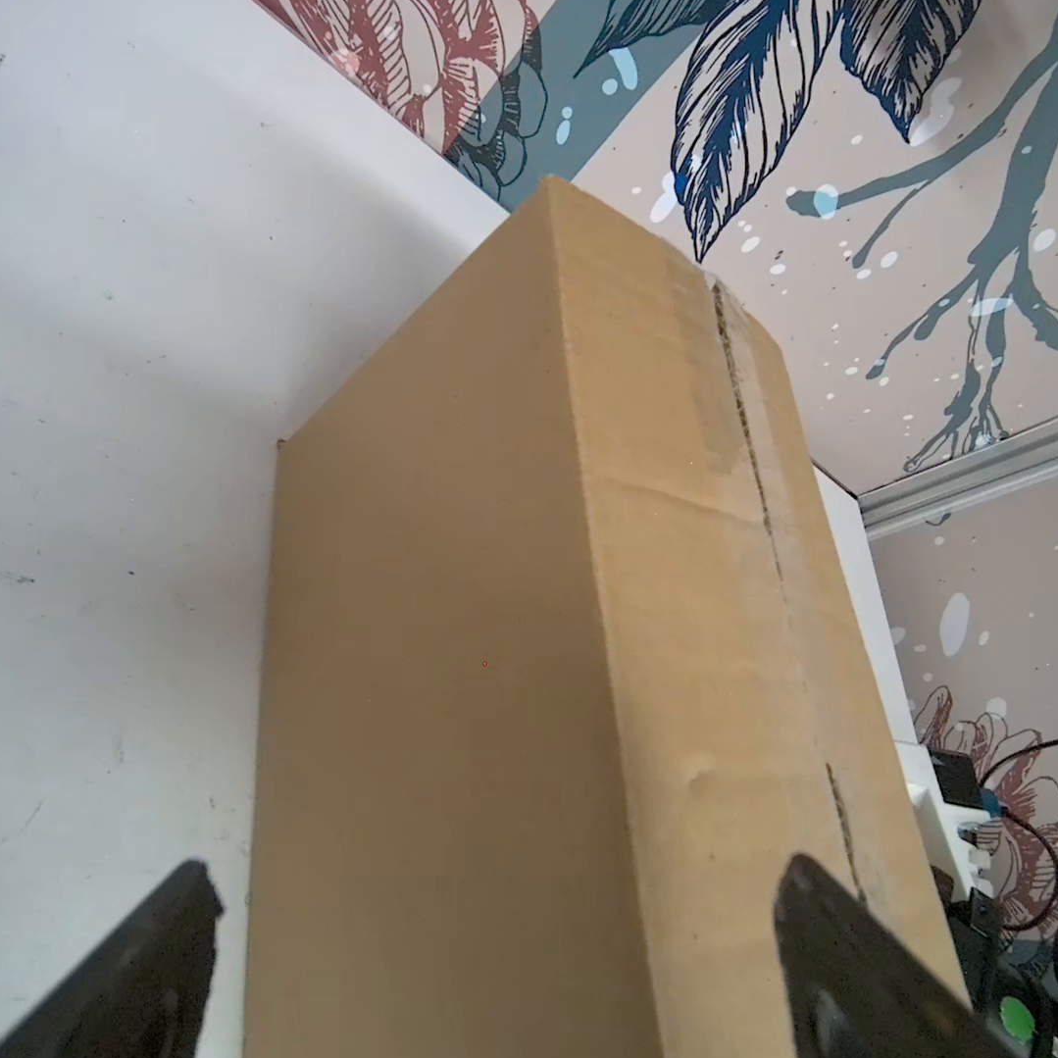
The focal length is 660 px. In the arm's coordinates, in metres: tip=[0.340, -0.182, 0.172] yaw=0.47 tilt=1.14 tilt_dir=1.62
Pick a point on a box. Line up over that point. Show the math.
Box: at (571, 704)
Going straight down, the gripper lands at: (133, 903)
Error right in the image: about 0.030 m
Error up in the image: about 0.031 m
Image right, in the arm's axes = (cos(yaw), sin(yaw)) = (cos(0.47), sin(0.47)) = (0.892, 0.453)
Image up, in the arm's axes = (-sin(yaw), cos(yaw)) = (-0.453, 0.892)
Move = error right * image right + error up * image up = 0.030 * (0.892, 0.453) + 0.031 * (-0.453, 0.892) = (0.013, 0.041) m
Target = tip + move = (0.340, -0.182) + (0.013, 0.041) = (0.353, -0.141) m
Length of the move = sqrt(0.013^2 + 0.041^2) = 0.043 m
Lined up already (within 0.02 m)? 0.043 >= 0.02, so no
